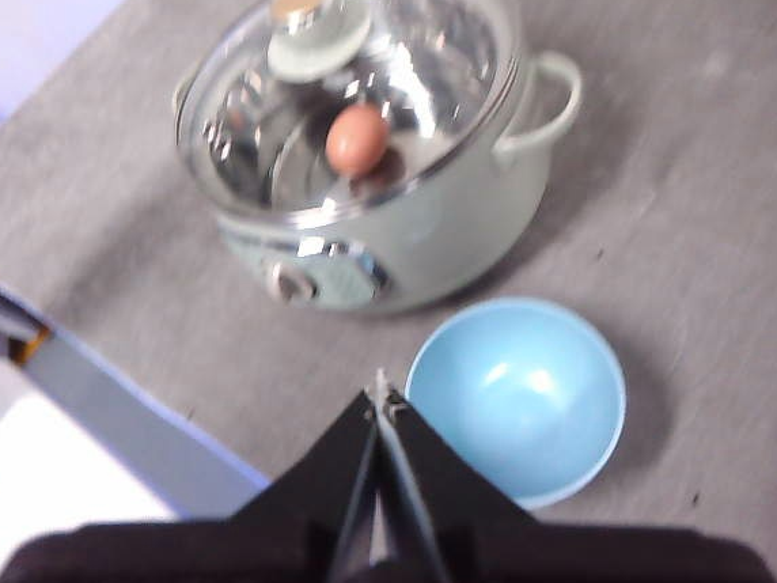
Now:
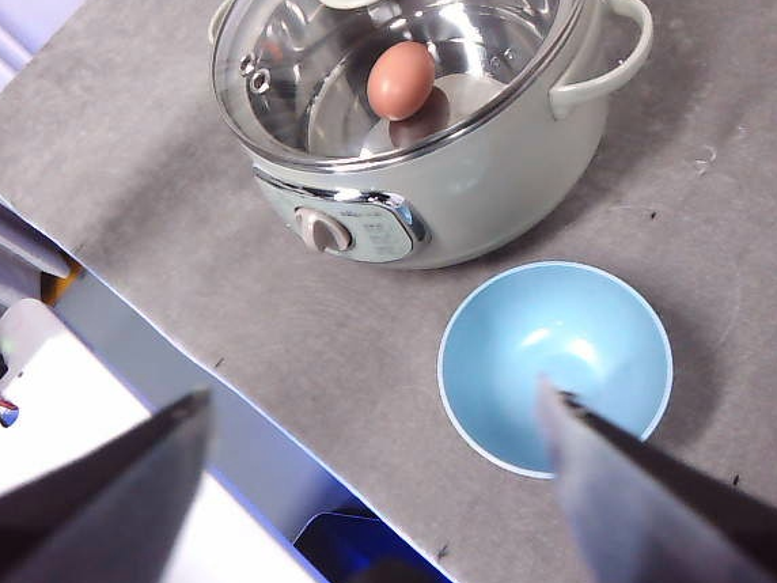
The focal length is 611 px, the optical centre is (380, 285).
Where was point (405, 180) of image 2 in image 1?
[365, 231]
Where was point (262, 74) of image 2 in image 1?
[224, 139]
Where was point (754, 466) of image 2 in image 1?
[711, 485]
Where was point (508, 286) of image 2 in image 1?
[468, 326]
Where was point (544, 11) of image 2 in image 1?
[483, 75]
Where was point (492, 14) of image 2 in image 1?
[440, 76]
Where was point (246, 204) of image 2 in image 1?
[213, 259]
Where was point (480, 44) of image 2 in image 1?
[430, 105]
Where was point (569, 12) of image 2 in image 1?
[505, 75]
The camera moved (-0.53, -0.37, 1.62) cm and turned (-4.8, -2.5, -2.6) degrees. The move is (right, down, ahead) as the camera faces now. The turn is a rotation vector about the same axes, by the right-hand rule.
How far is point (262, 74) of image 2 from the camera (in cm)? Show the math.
In image 1: (224, 139)
Lens distortion: small
Without the rotation = (224, 139) rotated by (4.8, 2.5, 2.6) degrees = (257, 79)
Disparity in x = 257 - 262 = -5 px, too small to triangulate
Depth by eye ≈ 40.6 cm
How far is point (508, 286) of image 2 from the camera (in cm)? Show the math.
In image 1: (468, 326)
Lens distortion: small
Without the rotation = (468, 326) rotated by (4.8, 2.5, 2.6) degrees = (494, 279)
Disparity in x = 494 - 508 = -14 px
Pixels from centre = 494 - 380 = 114 px
Depth = (focal length × move right - pixels from centre × move ahead) / disparity = (611 × (-0.53) - 114 × 1.62) / (-14) = (-323.83 - 184.68) / (-14) = -508.51 / (-14) = 36.3 cm
